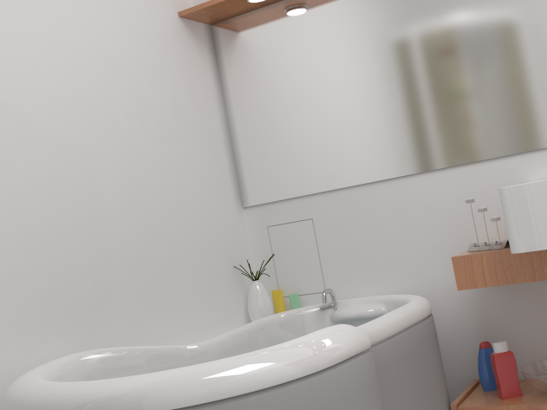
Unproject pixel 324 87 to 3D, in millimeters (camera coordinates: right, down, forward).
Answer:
(225, -520, 3375)

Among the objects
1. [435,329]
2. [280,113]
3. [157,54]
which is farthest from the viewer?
[280,113]

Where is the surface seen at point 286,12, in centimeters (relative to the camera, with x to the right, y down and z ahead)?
(6, -87, 344)

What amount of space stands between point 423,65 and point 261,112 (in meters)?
0.78

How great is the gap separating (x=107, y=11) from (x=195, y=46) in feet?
1.96

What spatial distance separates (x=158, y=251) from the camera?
9.84 ft

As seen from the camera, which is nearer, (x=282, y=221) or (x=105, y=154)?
(x=105, y=154)

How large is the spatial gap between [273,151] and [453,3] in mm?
1015

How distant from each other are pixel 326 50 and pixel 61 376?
6.03 ft

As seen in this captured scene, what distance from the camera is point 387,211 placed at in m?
3.28

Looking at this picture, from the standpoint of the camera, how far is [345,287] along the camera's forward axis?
11.1 ft

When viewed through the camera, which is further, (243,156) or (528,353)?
(243,156)

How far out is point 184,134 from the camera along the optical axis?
329 centimetres

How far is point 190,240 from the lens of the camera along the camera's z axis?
126 inches

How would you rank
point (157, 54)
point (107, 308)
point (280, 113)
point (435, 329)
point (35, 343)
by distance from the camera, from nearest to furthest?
point (35, 343) < point (107, 308) < point (435, 329) < point (157, 54) < point (280, 113)

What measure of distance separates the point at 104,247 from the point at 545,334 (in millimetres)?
1710

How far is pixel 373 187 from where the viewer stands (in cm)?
331

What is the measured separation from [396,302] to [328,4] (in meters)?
1.31

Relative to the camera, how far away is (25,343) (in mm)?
2355

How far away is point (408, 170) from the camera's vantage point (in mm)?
3218

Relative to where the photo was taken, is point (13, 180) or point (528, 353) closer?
point (13, 180)

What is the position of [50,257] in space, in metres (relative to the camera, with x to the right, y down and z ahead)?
(-0.73, 0.17, 2.50)

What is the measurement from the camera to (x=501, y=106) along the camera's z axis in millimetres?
3023
